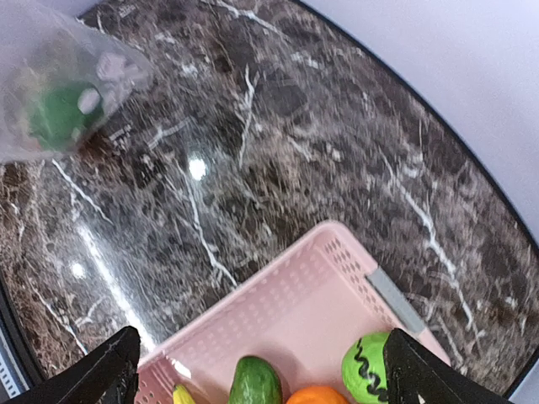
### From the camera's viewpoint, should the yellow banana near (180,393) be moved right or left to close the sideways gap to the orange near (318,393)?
right

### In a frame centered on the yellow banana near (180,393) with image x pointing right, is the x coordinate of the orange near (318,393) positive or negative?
positive

